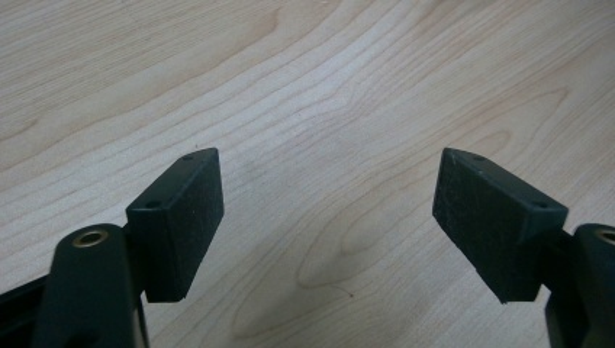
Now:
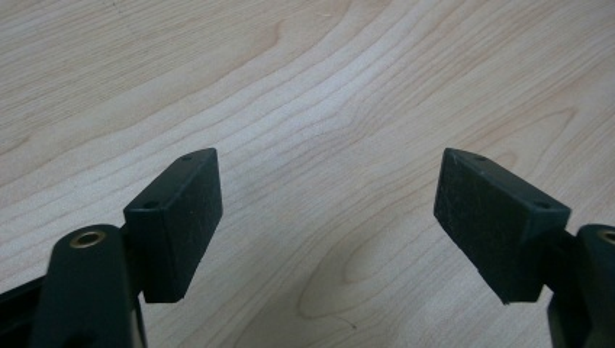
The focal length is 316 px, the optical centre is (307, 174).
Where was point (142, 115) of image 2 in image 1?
[146, 98]
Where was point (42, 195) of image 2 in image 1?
[51, 173]
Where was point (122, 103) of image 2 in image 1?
[126, 87]
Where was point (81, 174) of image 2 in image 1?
[88, 154]
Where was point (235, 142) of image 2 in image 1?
[236, 123]
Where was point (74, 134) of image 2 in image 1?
[81, 116]
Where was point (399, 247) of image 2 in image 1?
[395, 220]
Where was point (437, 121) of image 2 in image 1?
[432, 101]
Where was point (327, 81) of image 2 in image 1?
[324, 65]
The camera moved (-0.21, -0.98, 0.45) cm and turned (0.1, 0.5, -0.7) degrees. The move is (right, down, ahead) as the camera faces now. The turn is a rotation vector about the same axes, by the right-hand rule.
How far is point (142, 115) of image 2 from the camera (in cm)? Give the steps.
Match in image 1: (146, 98)
Lens distortion: small
Corrected for the turn = (146, 98) rotated by (-0.1, -0.5, 0.7) degrees = (144, 96)
Parallax in y = 96 − 115 = -19 px
Pixels from centre = 96 − 174 = -78 px
Depth = (focal length × move down − pixels from centre × move ahead) / parallax = (316 × (-0.98) − (-78) × 0.45) / (-19) = (-309.68 − (-35.1)) / (-19) = -274.58 / (-19) = 14.5 cm
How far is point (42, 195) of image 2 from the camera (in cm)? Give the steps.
Match in image 1: (51, 173)
Lens distortion: small
Corrected for the turn = (51, 173) rotated by (-0.1, -0.5, 0.7) degrees = (46, 170)
Parallax in y = 170 − 195 = -25 px
Pixels from centre = 170 − 174 = -4 px
Depth = (focal length × move down − pixels from centre × move ahead) / parallax = (316 × (-0.98) − (-4) × 0.45) / (-25) = (-309.68 − (-1.8)) / (-25) = -307.88 / (-25) = 12.3 cm
